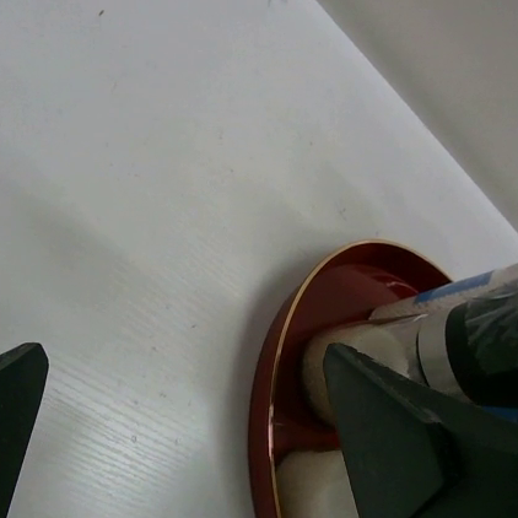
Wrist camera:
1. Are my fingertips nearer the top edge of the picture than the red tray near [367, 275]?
no
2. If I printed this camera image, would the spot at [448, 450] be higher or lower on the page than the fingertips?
lower
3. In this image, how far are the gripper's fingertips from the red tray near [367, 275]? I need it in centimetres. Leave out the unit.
25.9
